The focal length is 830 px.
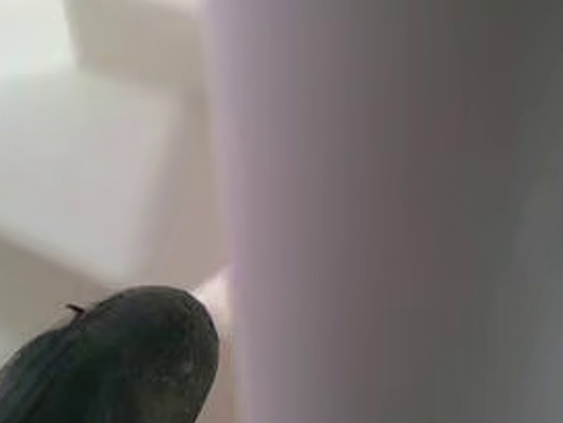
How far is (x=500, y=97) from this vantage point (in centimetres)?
4.1

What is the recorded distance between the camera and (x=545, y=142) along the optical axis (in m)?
0.041

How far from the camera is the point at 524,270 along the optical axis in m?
0.045

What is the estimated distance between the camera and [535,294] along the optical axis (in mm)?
45

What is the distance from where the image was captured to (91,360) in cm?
7.5

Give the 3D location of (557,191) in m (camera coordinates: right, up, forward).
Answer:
(0.015, 0.001, 0.042)

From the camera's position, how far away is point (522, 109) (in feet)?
0.135

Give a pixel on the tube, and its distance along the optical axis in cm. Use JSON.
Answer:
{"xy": [549, 208], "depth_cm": 4.3}

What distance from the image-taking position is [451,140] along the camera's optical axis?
0.138ft

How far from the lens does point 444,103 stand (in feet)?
0.136
